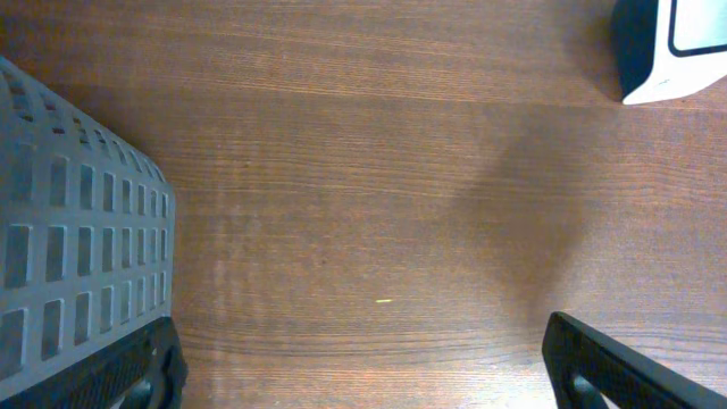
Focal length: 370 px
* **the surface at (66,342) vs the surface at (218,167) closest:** The surface at (66,342)
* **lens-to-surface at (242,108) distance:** 0.39 m
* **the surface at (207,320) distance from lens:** 0.36 m
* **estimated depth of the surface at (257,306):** 0.37 m
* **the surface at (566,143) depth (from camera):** 0.40 m
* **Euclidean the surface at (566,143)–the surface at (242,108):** 0.35 m
